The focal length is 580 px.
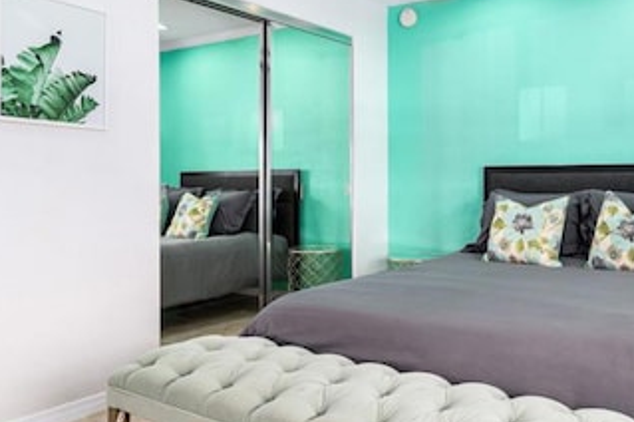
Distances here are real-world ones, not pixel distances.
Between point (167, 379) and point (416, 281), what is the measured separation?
116 cm

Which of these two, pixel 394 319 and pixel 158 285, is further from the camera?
pixel 158 285

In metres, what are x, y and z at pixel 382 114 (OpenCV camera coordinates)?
(0.56, -0.79, 4.77)

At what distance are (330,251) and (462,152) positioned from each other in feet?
4.11

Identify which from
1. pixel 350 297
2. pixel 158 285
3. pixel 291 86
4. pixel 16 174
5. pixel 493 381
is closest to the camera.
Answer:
pixel 493 381

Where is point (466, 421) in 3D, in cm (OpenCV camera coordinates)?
(37, 52, 140)

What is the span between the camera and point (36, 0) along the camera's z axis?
2821 mm

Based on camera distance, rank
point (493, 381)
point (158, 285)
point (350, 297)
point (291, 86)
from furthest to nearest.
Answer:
point (291, 86), point (158, 285), point (350, 297), point (493, 381)

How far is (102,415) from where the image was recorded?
3052 millimetres

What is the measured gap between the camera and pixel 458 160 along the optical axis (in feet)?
14.3

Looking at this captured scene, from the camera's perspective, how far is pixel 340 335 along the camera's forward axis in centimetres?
216

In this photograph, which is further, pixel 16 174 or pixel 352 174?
pixel 352 174

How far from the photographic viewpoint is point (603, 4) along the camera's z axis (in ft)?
11.6

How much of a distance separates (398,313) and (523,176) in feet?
7.25

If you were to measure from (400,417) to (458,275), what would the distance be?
1.38 metres

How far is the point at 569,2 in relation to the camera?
12.1ft

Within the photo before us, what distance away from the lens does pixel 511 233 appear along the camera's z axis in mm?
3187

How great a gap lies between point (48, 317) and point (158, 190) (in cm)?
79

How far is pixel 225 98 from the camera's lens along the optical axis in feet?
13.5

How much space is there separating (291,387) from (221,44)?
9.35 ft

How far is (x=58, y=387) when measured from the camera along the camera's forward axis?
296cm

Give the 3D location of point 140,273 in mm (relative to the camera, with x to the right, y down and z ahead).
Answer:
(-879, 323, 3261)

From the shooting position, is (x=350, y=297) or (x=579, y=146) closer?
(x=350, y=297)
